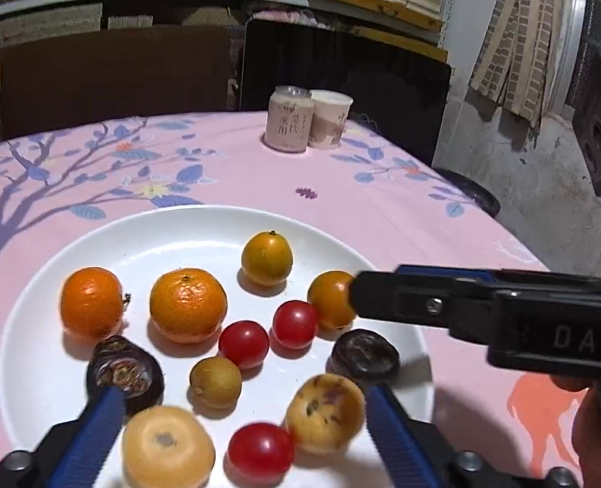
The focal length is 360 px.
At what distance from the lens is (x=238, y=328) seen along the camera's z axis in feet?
0.643

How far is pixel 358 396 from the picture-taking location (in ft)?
0.535

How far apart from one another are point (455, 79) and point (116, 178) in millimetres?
1726

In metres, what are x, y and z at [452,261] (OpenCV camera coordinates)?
(0.166, 0.015, 0.371)

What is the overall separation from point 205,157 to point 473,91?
155.9 cm

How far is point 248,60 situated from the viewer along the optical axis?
115.0 cm

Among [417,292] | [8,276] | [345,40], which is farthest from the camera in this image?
[345,40]

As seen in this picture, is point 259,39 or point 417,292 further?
point 259,39

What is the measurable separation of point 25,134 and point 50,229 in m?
1.044

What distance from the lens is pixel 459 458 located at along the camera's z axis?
2.86 inches

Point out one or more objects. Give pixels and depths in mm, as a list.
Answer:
- white plate [189,235]: 282 mm
- small brownish-green fruit [215,382]: 168 mm

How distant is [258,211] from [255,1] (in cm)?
128.0

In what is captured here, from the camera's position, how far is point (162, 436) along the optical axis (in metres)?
0.128

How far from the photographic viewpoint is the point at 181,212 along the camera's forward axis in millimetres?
281

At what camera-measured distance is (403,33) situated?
4.724 feet

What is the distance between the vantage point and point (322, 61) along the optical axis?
1249mm

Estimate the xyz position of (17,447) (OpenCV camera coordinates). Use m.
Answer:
(-0.124, 0.088, 0.104)

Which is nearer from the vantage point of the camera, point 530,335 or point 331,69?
point 530,335
